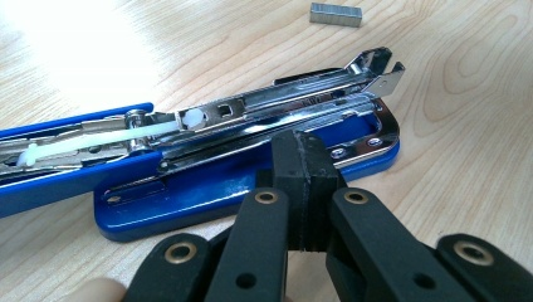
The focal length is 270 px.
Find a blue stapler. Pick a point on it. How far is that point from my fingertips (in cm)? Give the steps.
Where the fingertips would meet: at (290, 156), depth: about 11.2 cm
Blue stapler: at (167, 166), depth: about 10.1 cm
Forward = object depth - fingertip depth = 10.1 - 11.2 = -1.1 cm
Right of the fingertips: about -4.6 cm
Down from the fingertips: about 0.4 cm
Straight-line distance = sqrt(forward^2 + right^2 + down^2) = sqrt((-1.1)^2 + (-4.6)^2 + 0.4^2) = 4.7 cm
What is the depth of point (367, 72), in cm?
11.7
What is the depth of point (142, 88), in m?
0.15
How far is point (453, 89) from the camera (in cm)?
16.2
